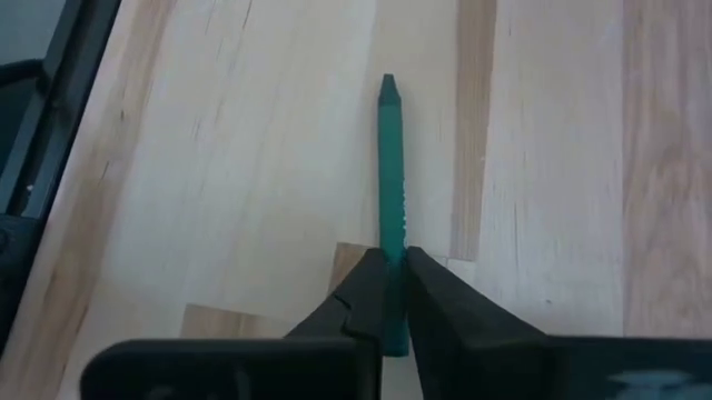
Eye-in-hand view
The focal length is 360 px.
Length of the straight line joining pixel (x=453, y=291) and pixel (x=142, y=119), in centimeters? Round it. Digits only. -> 9
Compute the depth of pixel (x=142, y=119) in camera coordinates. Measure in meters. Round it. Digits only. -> 0.10
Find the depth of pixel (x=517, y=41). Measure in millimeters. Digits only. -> 101
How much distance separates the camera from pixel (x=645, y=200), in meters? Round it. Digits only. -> 0.09
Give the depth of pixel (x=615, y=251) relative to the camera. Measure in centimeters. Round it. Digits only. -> 9
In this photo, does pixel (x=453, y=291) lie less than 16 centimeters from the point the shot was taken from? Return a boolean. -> true
